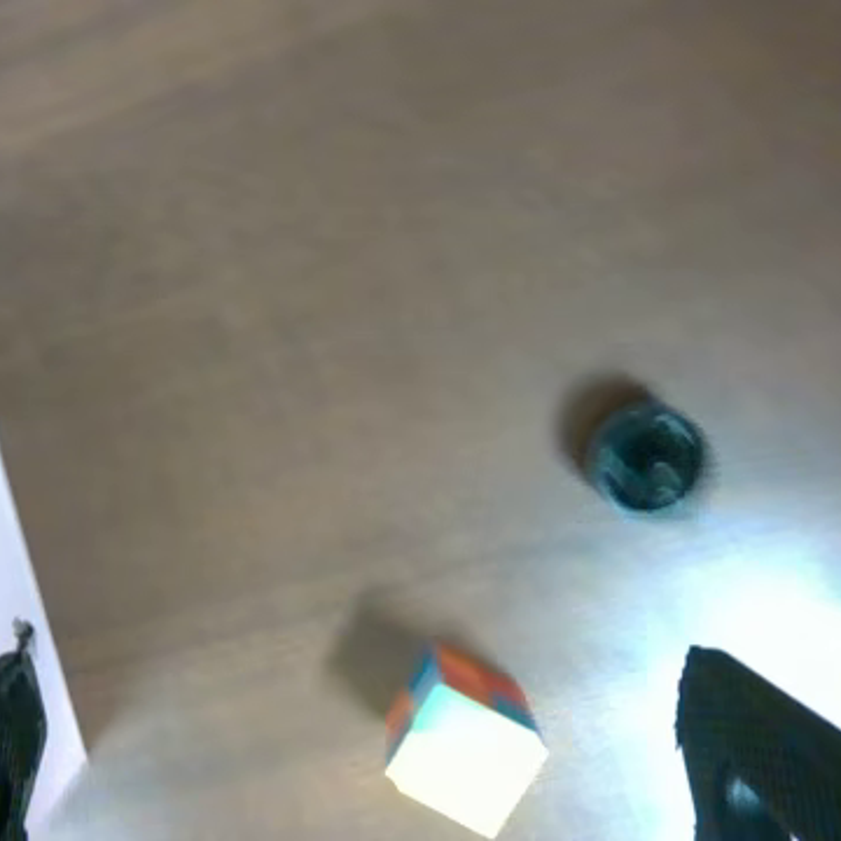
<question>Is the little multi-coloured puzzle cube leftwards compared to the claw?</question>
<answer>No.</answer>
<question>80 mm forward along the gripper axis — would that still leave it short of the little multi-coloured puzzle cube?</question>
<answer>Yes.</answer>
